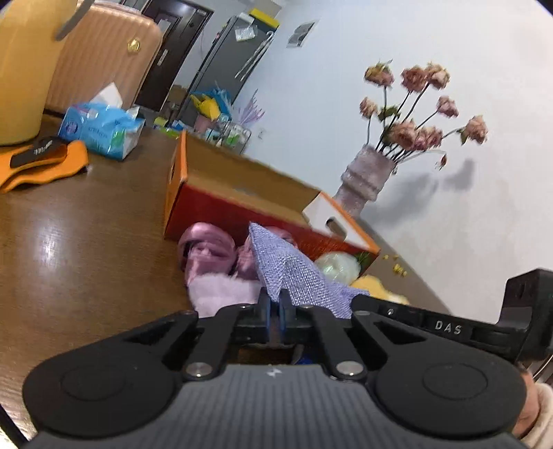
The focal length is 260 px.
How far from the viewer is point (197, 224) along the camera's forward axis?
241 millimetres

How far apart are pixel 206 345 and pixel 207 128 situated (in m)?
2.621

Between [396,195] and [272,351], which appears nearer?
[272,351]

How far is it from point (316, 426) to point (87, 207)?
287 mm

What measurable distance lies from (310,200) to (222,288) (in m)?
0.411

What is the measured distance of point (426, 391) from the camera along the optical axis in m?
0.043

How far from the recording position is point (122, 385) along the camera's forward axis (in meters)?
0.046

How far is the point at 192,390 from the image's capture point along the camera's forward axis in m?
0.048

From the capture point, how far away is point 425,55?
827mm

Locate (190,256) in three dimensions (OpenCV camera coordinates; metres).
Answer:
(-0.075, 0.022, 0.218)

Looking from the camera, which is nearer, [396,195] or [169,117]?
[396,195]

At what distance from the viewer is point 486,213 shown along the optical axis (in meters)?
0.587

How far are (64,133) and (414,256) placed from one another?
3.179 feet

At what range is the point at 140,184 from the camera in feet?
1.057

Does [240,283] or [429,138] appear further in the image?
[429,138]

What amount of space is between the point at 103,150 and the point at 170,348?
0.379m

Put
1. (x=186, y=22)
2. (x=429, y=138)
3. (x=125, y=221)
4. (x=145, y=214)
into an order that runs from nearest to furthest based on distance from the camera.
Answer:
1. (x=125, y=221)
2. (x=145, y=214)
3. (x=429, y=138)
4. (x=186, y=22)

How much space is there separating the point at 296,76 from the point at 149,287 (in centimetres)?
201.3

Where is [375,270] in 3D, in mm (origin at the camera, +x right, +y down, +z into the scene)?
(224, 88, 545)

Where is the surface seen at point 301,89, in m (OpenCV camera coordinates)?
(0.187, -1.007, 1.637)

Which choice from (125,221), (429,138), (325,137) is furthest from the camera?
(325,137)

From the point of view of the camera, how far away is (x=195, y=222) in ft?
0.865

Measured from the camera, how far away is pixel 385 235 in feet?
2.929
